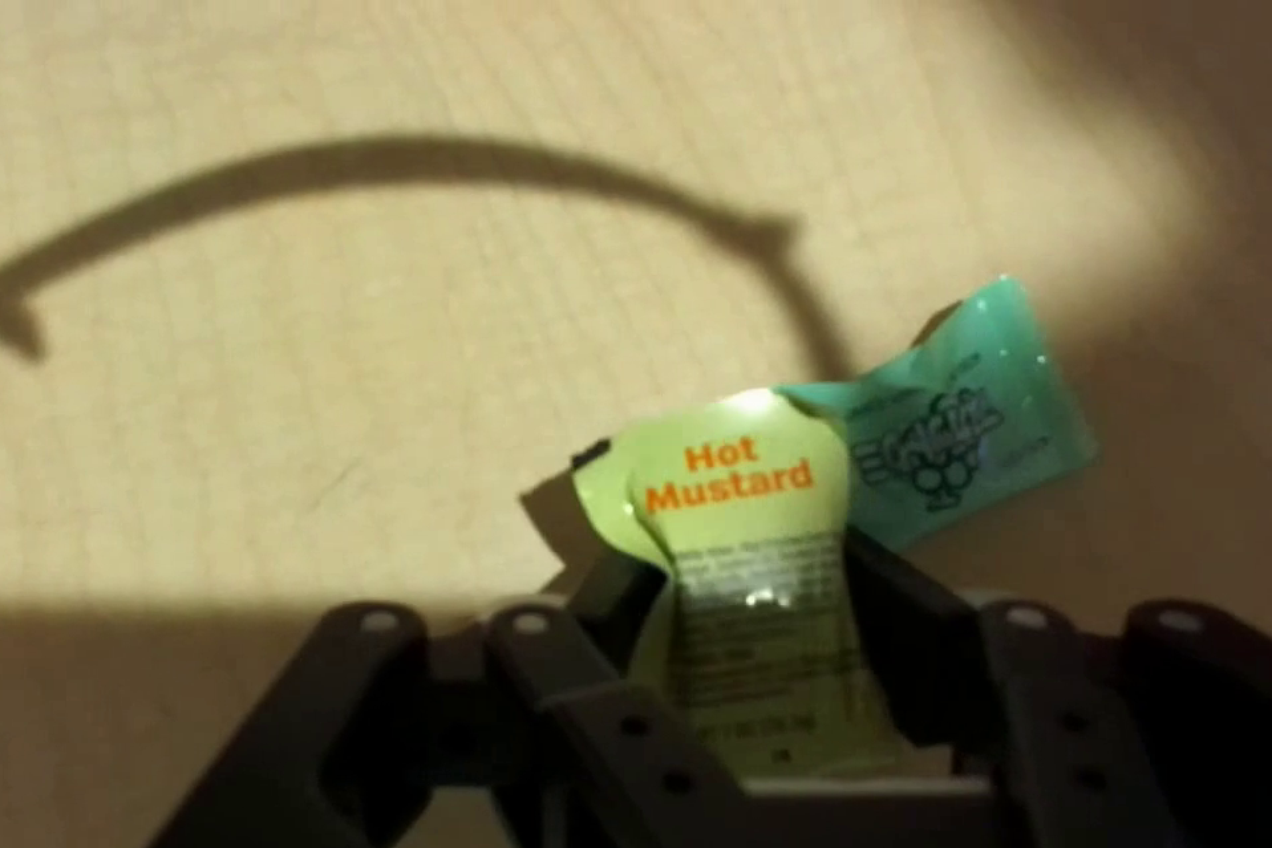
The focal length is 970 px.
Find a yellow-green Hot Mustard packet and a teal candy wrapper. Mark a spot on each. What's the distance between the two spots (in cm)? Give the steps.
Yellow-green Hot Mustard packet: at (717, 486), depth ≈ 15.8 cm
Teal candy wrapper: at (959, 422), depth ≈ 16.9 cm
Difference across the image ≈ 4.5 cm
Depth difference = 16.9 − 15.8 = 1.1 cm
Total distance = √(difference across the image² + depth difference²) = √(4.5² + 1.1²) = 4.6 cm
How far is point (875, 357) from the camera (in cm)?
18.6
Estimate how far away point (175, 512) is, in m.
0.173
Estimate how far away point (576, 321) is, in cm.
18.5
